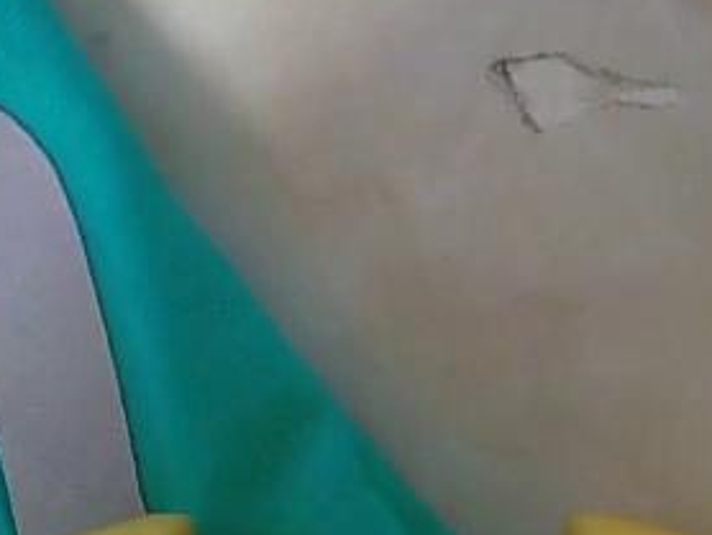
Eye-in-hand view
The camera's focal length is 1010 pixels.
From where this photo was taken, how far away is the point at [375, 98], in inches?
roughly 3.8 inches
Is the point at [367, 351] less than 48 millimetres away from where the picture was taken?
no
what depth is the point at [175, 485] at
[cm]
roughly 10.0 centimetres
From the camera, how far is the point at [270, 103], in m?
roughly 0.101 metres
